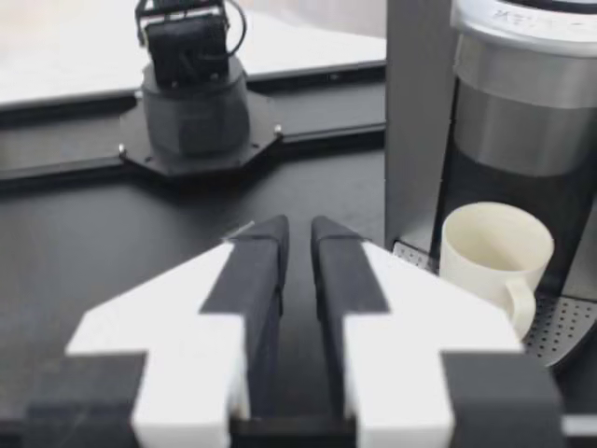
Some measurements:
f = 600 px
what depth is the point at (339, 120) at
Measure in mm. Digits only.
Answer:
786
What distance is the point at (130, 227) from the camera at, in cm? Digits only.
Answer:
65
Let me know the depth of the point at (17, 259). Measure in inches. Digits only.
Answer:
24
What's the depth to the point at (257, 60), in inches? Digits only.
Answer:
37
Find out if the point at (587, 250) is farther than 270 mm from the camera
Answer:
Yes.
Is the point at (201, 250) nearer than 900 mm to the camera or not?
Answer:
Yes.
